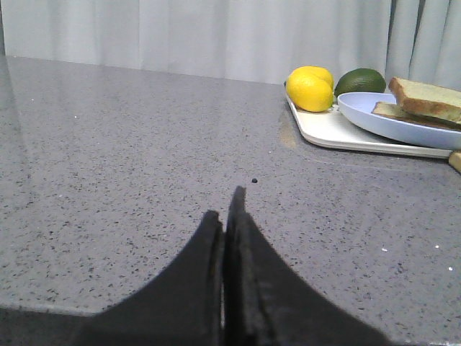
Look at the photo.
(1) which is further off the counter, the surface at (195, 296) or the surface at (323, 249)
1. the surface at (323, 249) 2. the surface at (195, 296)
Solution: 2
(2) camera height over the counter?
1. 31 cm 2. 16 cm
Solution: 2
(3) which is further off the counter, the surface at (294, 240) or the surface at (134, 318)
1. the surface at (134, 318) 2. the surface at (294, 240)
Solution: 1
